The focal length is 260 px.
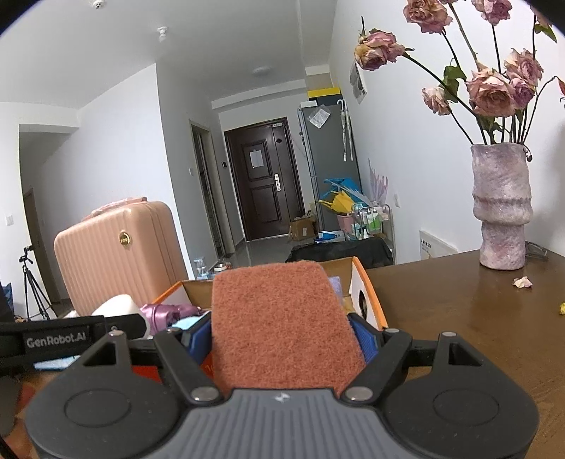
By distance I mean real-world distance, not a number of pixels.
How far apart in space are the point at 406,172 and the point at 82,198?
3598mm

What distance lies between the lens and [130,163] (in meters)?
2.48

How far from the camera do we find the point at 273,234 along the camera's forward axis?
4.87 meters

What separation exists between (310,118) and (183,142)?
5.099ft

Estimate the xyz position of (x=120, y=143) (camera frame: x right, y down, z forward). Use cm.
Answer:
(-188.2, -128.5, 241.7)

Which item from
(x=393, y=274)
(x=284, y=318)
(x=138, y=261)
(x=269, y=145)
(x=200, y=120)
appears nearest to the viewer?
(x=284, y=318)

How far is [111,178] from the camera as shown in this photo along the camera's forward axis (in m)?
2.54

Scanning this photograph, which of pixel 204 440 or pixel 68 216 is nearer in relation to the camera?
pixel 204 440

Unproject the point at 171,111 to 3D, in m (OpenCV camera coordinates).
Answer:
(-1.316, -1.699, 2.566)

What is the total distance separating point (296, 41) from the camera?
2.39 metres

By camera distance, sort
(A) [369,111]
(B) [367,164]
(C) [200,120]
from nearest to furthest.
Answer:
1. (A) [369,111]
2. (B) [367,164]
3. (C) [200,120]

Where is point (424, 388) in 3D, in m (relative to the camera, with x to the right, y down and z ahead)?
(0.036, 0.034, 0.053)

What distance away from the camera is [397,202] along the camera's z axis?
1.66 m

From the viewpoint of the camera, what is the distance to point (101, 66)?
1715 mm

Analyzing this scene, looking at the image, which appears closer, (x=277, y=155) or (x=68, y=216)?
(x=68, y=216)

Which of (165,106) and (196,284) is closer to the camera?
(196,284)

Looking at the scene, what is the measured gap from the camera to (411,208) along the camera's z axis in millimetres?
1427

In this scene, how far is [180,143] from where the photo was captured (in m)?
2.80

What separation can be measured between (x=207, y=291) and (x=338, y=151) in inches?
105.43

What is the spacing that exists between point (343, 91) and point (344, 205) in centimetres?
135.1

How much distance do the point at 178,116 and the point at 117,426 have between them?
3.45 meters

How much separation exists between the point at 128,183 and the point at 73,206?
1109 mm

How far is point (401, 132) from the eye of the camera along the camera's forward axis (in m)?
1.29
